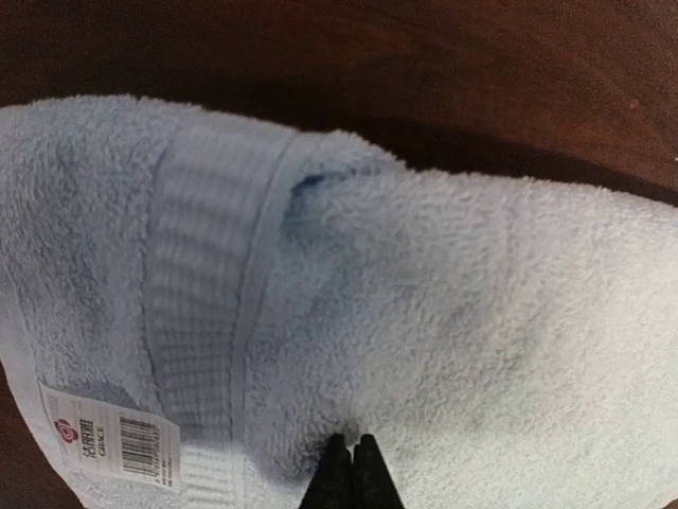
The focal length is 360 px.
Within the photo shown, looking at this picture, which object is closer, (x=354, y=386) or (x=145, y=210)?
(x=145, y=210)

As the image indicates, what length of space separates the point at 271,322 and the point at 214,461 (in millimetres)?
55

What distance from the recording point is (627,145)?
8.3cm

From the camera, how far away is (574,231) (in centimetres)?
8.2

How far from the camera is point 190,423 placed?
90 millimetres

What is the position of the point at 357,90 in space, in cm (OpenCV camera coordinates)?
(0.2, -4.1, 7.8)

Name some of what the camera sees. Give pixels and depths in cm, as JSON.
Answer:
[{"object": "tag", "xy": [106, 440], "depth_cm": 8.6}, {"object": "towel", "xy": [456, 319], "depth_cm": 8.5}]

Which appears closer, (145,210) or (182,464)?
(145,210)

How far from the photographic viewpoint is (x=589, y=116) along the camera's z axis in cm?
8.0

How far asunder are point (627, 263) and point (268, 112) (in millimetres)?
115

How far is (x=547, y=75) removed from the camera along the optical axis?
77 millimetres

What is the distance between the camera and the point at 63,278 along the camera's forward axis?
71mm

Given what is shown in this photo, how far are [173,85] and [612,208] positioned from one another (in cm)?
12.6

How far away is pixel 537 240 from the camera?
80 millimetres

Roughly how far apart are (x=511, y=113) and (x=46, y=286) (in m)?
0.13

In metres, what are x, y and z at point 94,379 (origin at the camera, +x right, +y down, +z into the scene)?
(-0.074, 0.033, 0.083)

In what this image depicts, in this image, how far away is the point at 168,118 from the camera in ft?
0.20
